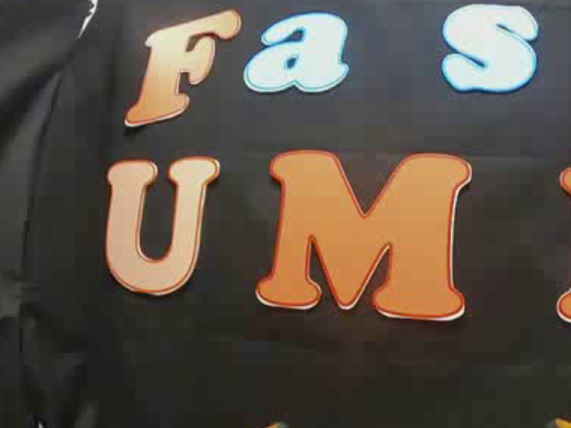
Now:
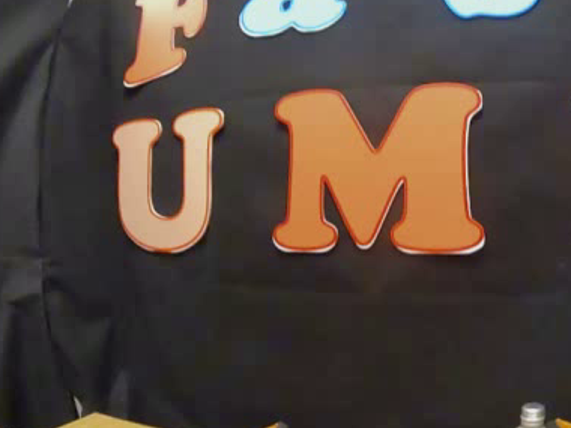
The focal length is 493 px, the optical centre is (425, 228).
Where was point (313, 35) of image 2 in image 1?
[314, 95]
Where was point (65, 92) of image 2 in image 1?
[65, 123]
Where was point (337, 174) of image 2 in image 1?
[325, 235]
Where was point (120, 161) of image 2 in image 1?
[112, 199]
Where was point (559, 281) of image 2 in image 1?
[535, 352]
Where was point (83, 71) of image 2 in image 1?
[85, 105]
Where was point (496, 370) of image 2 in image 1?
out of view
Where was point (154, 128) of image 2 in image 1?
[149, 170]
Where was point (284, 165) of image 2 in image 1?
[274, 222]
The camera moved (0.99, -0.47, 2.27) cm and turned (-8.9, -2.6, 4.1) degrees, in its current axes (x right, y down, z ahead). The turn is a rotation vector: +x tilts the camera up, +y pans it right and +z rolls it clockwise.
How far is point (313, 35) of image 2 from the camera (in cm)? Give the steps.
In image 1: (314, 95)
Lens distortion: too large to triangulate
Depth ≈ 90.5 cm
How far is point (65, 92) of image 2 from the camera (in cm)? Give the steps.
In image 1: (65, 123)
Lens distortion: too large to triangulate
Depth ≈ 103.8 cm
